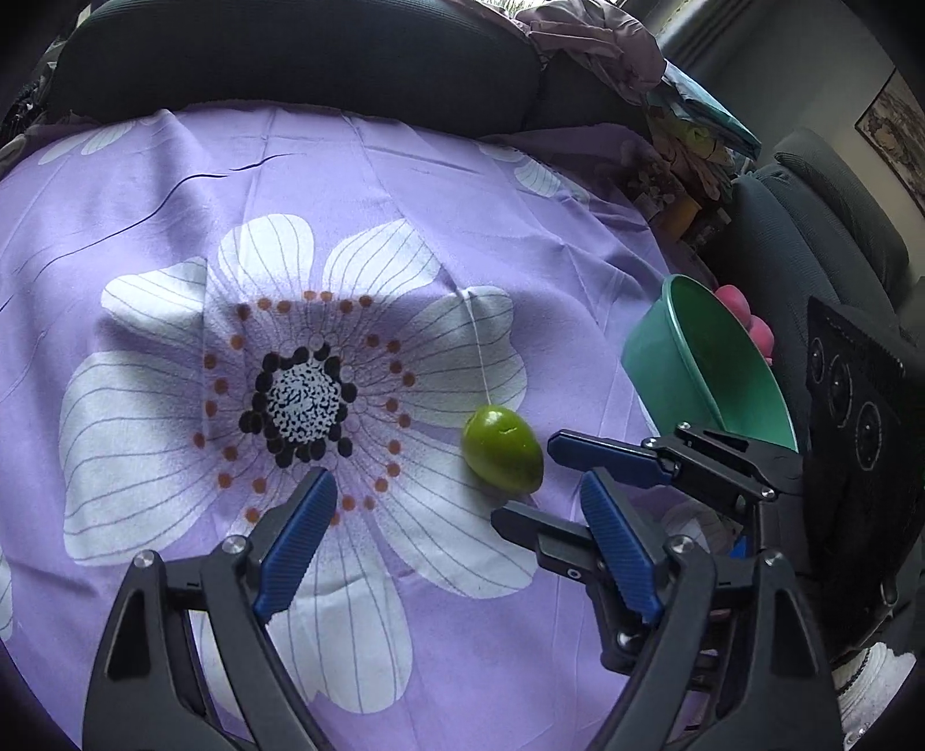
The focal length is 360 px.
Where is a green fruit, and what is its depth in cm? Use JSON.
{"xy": [502, 452], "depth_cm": 14.9}
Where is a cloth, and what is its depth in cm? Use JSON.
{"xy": [178, 259], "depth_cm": 13.2}
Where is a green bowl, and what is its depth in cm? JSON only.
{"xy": [692, 363], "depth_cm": 16.8}
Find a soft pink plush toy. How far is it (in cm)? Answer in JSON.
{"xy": [730, 296], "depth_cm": 48.4}
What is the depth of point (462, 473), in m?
0.162
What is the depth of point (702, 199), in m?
0.571
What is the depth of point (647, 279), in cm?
34.8
